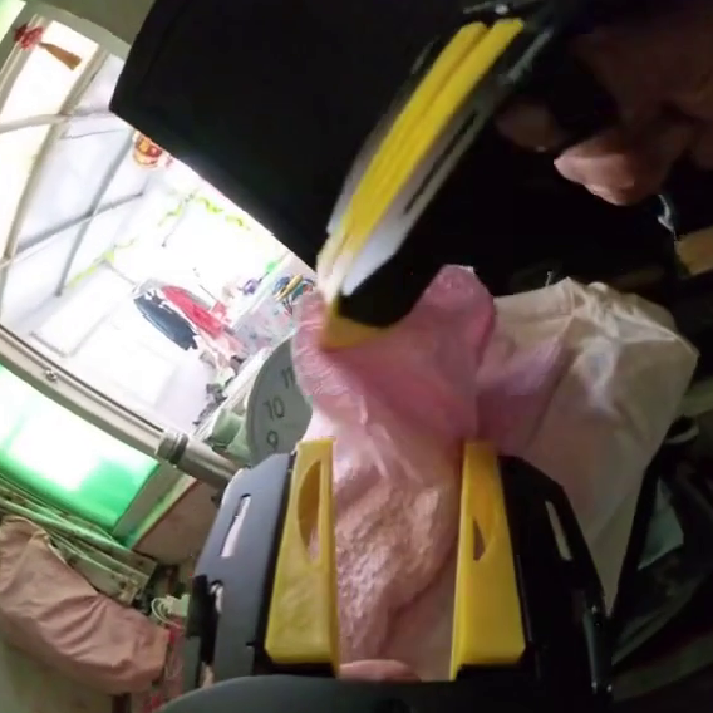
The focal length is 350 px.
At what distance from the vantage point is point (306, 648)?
51 mm

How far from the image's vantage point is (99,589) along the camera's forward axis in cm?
141.5

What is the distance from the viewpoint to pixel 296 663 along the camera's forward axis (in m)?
0.049

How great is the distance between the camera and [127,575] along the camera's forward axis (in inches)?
61.45

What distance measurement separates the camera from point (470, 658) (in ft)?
0.153

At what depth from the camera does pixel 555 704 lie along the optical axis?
3.1cm

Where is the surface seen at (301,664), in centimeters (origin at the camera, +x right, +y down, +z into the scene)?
(-1.2, 5.7, 4.9)

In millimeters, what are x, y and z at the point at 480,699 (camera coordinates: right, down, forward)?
(18, 52, 34)

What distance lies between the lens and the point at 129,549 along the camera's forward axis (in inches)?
64.95

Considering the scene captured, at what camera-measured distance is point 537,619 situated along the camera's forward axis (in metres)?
0.052

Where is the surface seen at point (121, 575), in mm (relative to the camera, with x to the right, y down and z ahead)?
(-1432, 1150, 1531)

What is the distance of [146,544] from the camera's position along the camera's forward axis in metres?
1.709
